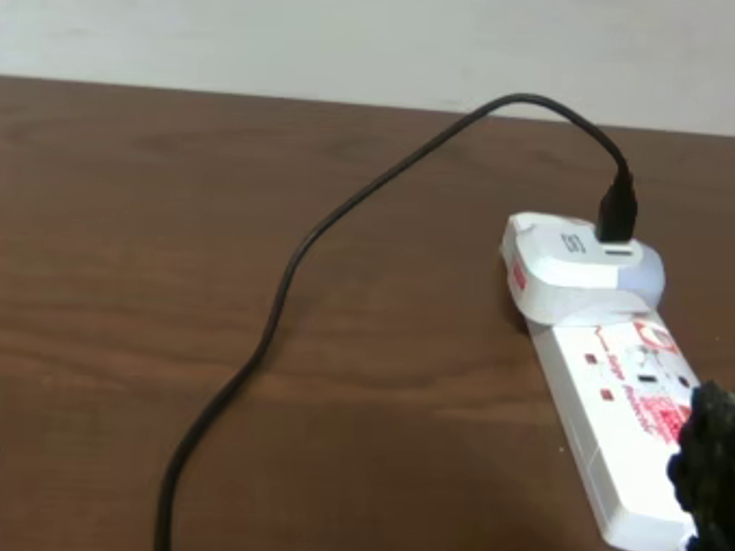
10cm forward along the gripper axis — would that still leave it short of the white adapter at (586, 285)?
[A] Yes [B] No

[A]

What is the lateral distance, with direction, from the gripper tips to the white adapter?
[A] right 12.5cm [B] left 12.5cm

[A]

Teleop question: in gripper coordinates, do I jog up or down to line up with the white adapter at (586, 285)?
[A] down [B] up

[A]

